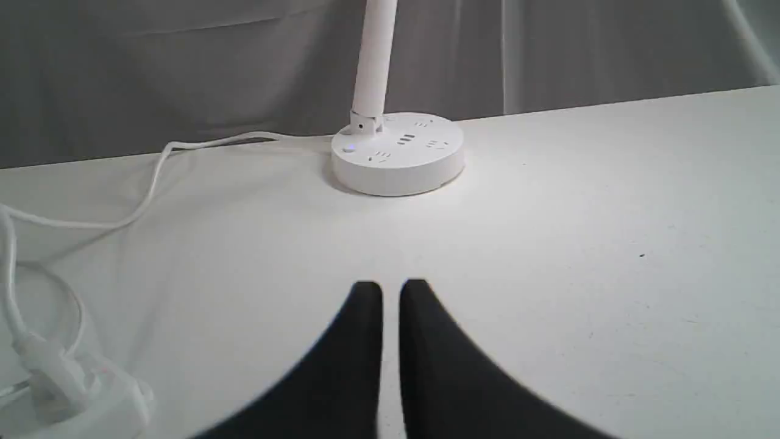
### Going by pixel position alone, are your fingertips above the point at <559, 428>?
Yes.

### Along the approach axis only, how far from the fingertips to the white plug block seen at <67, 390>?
Roughly 14.4 centimetres.

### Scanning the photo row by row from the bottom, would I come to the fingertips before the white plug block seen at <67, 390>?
No.

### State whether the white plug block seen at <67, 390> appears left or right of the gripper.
Left.

